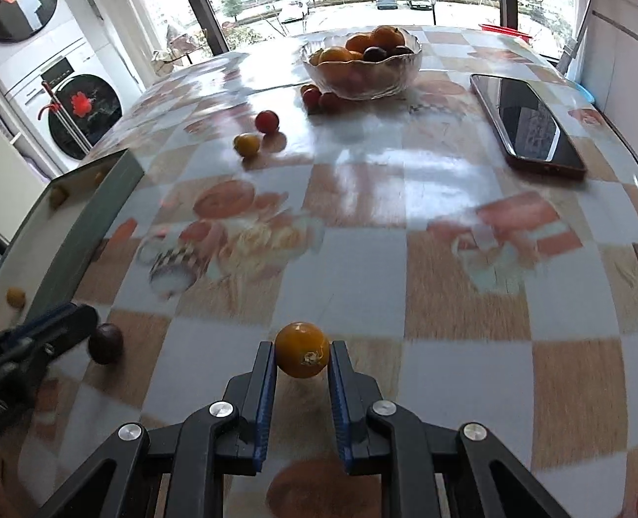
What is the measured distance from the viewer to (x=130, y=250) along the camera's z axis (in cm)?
21.2

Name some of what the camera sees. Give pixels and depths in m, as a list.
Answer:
- phone (527, 123): 0.195 m
- glossy checked cloth (407, 235): 0.165 m
- orange fruit (302, 349): 0.106 m

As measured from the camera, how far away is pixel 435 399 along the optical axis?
0.114m

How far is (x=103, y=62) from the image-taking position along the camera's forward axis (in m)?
1.190

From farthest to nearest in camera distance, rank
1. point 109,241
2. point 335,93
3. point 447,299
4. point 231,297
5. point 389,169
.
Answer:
point 335,93, point 109,241, point 389,169, point 231,297, point 447,299

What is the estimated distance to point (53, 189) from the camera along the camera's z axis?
0.311m

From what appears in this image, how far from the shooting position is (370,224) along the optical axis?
0.174 meters

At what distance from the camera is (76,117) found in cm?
100.7

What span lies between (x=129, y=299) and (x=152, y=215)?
0.084 metres

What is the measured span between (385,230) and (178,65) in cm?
180.7

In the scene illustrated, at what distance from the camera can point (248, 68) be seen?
41.0 cm

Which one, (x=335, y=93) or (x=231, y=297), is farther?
(x=335, y=93)

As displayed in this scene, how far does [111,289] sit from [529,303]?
0.275m

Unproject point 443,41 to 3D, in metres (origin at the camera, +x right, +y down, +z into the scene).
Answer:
(0.196, -0.336, 0.349)

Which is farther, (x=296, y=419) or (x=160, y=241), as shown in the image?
(x=160, y=241)

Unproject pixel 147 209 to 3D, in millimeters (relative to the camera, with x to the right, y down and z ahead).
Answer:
(-153, -47, 240)

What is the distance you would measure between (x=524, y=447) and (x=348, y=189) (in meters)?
0.179

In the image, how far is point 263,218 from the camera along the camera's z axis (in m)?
0.196
